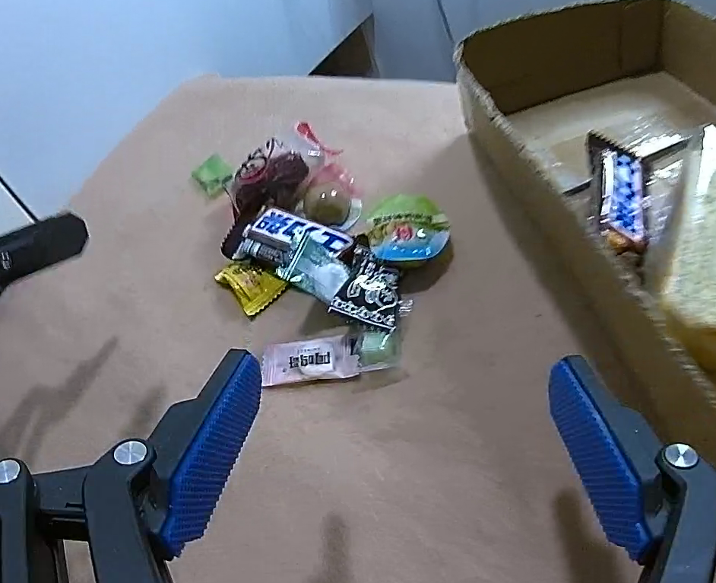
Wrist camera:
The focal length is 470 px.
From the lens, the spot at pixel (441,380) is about 7.6in away.
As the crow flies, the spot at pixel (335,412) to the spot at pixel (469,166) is 6.1in.
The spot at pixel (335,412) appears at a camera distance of 7.8in.
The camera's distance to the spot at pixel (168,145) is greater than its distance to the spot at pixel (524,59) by 5.0in.
